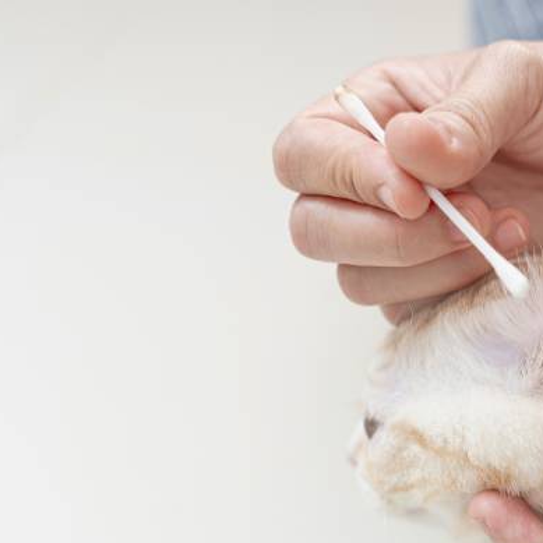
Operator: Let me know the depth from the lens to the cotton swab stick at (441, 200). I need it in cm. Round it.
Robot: 43 centimeters
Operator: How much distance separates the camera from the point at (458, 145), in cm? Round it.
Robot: 42 centimeters
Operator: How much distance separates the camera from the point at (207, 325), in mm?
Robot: 632 millimeters
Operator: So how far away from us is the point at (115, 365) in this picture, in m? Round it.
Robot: 0.61 meters
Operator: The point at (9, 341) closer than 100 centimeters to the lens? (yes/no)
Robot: yes
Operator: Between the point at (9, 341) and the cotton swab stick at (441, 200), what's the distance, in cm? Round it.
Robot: 26 centimeters
